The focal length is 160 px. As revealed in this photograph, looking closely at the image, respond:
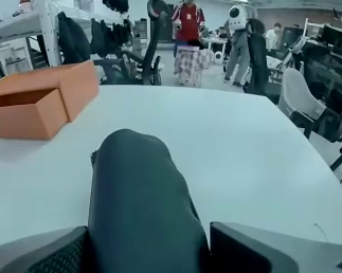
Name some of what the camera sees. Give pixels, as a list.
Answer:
- case (142, 201)

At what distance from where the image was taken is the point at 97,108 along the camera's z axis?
0.972ft

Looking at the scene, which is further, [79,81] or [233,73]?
[233,73]

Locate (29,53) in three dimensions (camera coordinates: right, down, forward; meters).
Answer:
(-2.945, -1.881, 2.458)

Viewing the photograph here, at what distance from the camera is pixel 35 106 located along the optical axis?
16.9 centimetres

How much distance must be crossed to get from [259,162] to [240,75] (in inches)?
123.34

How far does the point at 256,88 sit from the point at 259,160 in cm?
169.8

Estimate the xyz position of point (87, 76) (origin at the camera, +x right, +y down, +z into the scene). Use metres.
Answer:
(-0.173, -0.131, 0.302)

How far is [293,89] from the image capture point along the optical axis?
0.926 meters

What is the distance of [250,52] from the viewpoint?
1.608 metres

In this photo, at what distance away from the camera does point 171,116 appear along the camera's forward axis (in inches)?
11.27

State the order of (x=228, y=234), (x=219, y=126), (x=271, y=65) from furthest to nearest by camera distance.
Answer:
(x=271, y=65), (x=219, y=126), (x=228, y=234)

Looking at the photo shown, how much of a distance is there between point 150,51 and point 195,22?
6.126 feet

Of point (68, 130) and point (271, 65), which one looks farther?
point (271, 65)

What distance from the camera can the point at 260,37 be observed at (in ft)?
4.281

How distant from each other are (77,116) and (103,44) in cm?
79.1

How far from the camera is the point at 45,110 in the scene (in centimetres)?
18.9

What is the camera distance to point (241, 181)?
17.6cm
